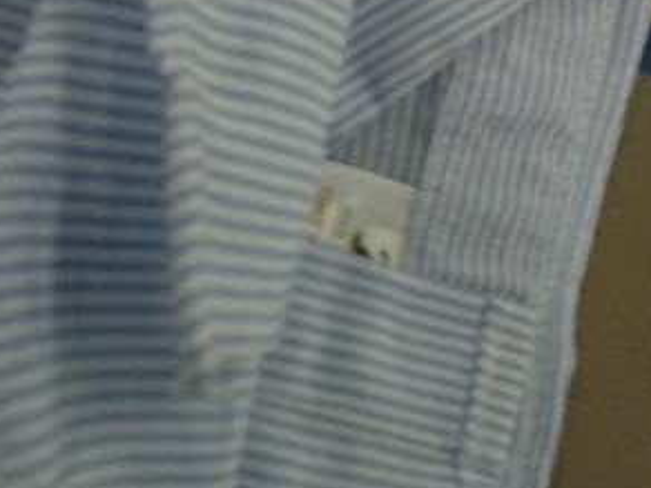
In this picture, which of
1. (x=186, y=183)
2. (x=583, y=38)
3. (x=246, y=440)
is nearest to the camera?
(x=186, y=183)

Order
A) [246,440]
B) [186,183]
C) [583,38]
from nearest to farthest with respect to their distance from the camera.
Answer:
[186,183] < [246,440] < [583,38]

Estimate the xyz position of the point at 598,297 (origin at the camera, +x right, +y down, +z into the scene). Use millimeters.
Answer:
(50, 10, 189)

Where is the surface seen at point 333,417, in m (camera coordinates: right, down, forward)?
(0.001, 0.027, 0.163)

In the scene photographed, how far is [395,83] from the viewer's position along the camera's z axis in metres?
0.164

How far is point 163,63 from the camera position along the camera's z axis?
0.133 meters

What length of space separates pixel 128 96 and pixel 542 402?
0.294ft

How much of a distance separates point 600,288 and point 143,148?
0.310 ft

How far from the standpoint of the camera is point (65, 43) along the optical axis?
136 millimetres

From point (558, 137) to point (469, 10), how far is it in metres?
0.029

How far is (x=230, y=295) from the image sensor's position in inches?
5.49

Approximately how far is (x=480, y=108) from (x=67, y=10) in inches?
2.76

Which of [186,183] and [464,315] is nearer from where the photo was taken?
[186,183]

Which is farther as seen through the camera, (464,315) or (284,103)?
(464,315)

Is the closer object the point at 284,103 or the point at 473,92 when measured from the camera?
the point at 284,103

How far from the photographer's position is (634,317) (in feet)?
0.629

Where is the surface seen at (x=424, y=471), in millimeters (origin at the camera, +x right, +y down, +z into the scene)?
(16, 36, 168)

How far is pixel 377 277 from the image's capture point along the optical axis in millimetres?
167

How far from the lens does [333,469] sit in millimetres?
162

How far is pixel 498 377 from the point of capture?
0.174 meters

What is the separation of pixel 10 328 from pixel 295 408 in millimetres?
46

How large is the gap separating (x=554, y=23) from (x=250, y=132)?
6.6 cm

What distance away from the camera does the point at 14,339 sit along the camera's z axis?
13.4 cm
